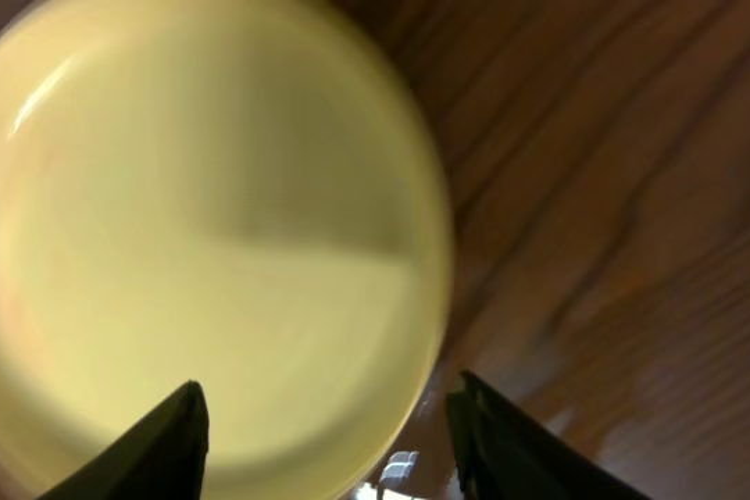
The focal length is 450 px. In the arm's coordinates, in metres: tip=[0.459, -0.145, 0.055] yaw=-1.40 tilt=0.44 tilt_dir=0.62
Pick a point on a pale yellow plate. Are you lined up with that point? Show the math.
Pale yellow plate: pixel (179, 231)
Going straight down, the gripper lands at: (351, 348)
Gap right in the image ≈ -0.060 m
Gap up in the image ≈ 0.039 m
Image right, in the arm's axes = (cos(yaw), sin(yaw)) = (cos(-1.40), sin(-1.40)) = (0.170, -0.985)
Image up, in the arm's axes = (-sin(yaw), cos(yaw)) = (0.985, 0.170)
Move = gap right × image right + gap up × image up = -0.060 × (0.170, -0.985) + 0.039 × (0.985, 0.170) = (0.028, 0.066) m
New position = tip + move = (0.459, -0.145) + (0.028, 0.066) = (0.487, -0.079) m
Distance to move = √(0.028² + 0.066²) = 0.072 m
Lined up (within 0.02 m)? 0.072 ≥ 0.02, so no
